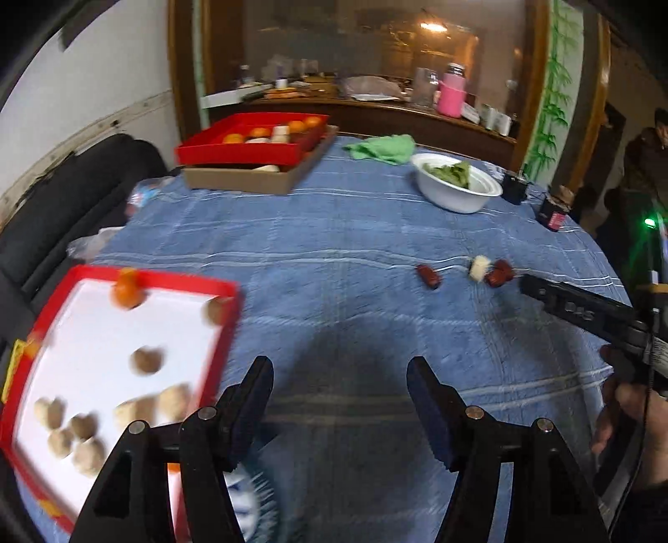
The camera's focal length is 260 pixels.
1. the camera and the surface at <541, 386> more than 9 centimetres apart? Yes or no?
Yes
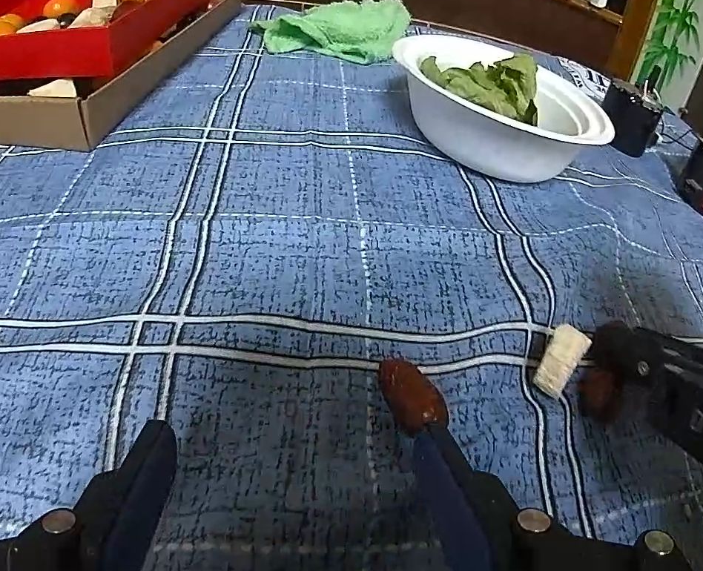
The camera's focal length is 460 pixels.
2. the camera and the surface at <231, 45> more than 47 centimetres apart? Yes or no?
No
